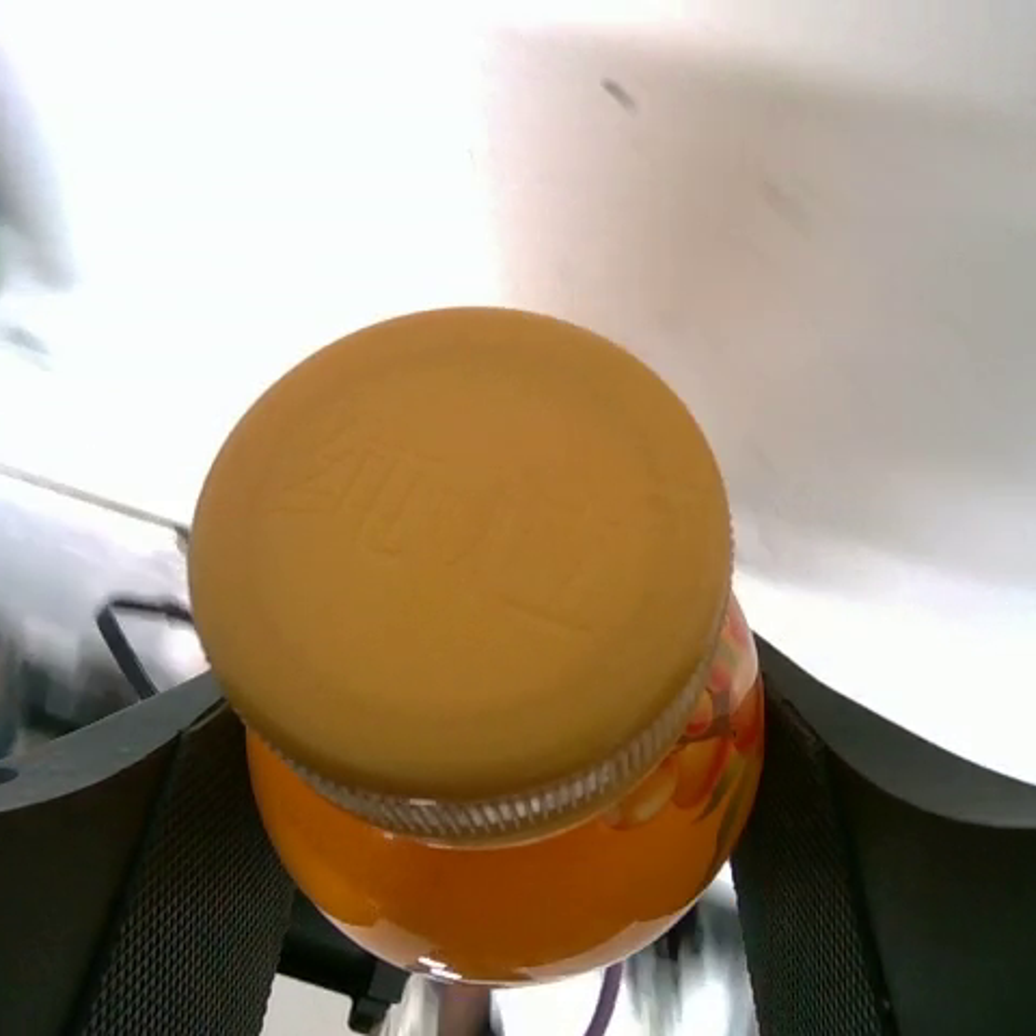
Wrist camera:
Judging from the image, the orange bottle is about 7 centimeters long.
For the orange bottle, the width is 4 centimeters.
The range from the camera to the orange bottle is 7 centimeters.
